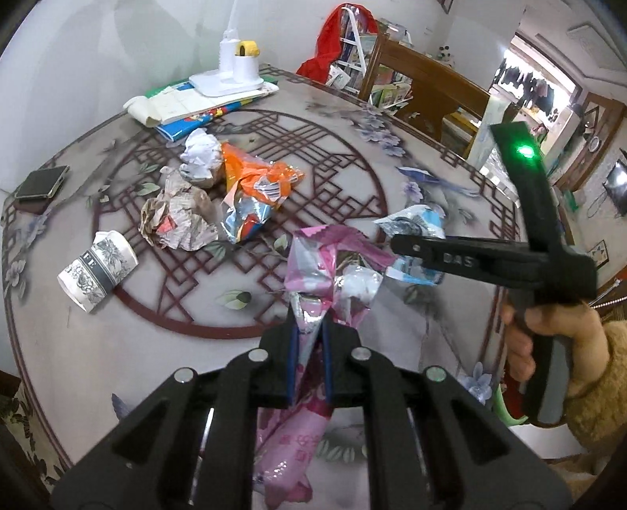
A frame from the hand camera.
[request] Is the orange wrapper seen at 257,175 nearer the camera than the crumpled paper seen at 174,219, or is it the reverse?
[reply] crumpled paper
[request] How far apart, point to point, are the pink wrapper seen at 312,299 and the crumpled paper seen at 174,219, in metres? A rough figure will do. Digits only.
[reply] 0.16
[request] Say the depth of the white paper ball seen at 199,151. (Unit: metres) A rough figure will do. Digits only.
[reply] 0.26
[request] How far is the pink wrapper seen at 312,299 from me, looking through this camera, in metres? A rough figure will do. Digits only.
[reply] 0.12
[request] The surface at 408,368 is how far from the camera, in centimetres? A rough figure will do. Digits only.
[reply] 21
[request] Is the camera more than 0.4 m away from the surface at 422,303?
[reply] nope
